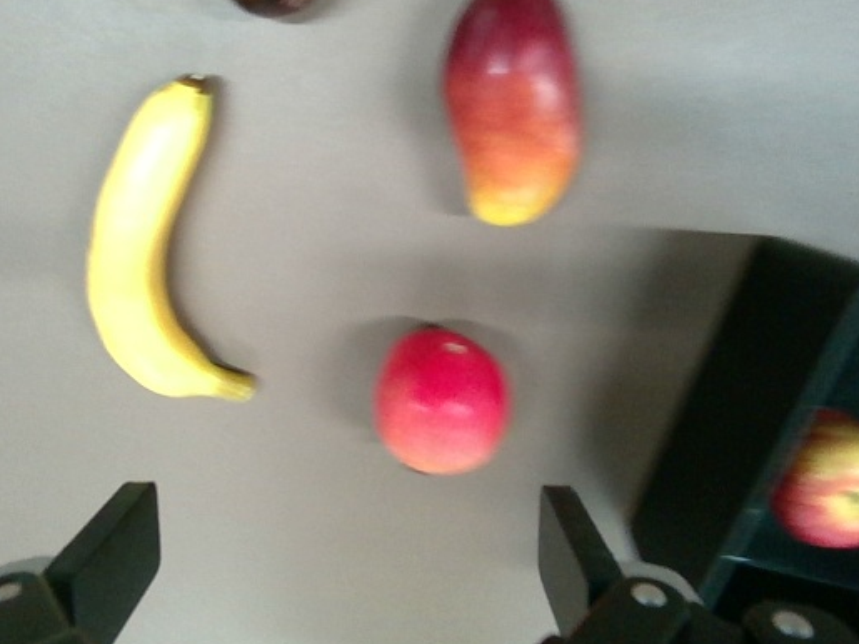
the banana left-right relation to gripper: Left
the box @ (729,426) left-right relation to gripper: Right
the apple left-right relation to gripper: Right
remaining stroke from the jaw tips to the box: 7.6 inches
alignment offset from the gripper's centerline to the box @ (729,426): Right by 7.9 inches and down by 1.6 inches
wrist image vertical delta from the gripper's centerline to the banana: Up by 2.4 inches
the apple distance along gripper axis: 7.4 inches
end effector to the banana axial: 7.5 inches
